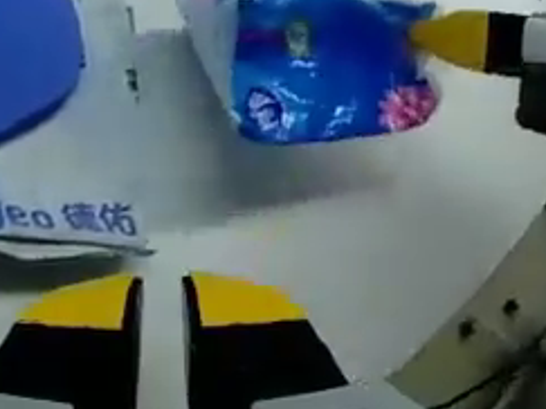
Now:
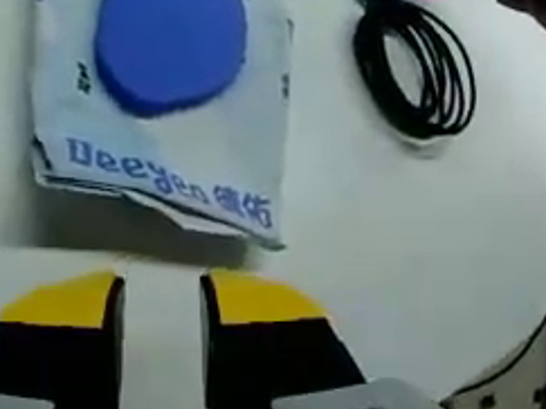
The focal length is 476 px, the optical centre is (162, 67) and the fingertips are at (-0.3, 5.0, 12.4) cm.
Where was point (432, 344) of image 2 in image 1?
[388, 303]
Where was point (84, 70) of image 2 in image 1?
out of view
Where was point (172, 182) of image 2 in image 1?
[6, 215]
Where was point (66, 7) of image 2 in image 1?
out of view
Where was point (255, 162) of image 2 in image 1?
[108, 169]
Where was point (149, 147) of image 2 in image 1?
out of view
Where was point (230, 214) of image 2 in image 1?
[81, 232]
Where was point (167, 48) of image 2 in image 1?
out of view
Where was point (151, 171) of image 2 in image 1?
out of view
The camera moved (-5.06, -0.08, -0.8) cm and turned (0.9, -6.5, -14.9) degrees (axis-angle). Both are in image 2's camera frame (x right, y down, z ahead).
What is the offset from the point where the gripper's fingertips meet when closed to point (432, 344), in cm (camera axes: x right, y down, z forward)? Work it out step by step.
In image 1: (388, 303)
Lens distortion: too large to triangulate
Estimated depth: about 19.8 cm
Right of the camera: about 14.9 cm
Down from the camera: about 15.4 cm
From the fingertips = (right, down, depth) - fingertips = (14.9, 15.4, 19.8) - (-0.3, 5.0, 12.4) = (15.2, 10.4, 7.4) cm
Would the fingertips close on that exact spot? no
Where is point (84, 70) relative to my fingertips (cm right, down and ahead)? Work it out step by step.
In image 1: out of view, so can't triangulate
Estimated depth: about 18.4 cm
Right of the camera = (x - centre x) * depth / focal length = (84 - 162) * 18.4 / 476 = -3.0 cm
Down from the camera = (y - centre y) * depth / focal length = (70 - 67) * 18.4 / 476 = 0.1 cm
From the fingertips = (right, down, depth) - fingertips = (-3.0, 0.1, 18.4) - (-0.3, 5.0, 12.4) = (-2.7, -4.9, 6.0) cm
Would the fingertips close on that exact spot? no
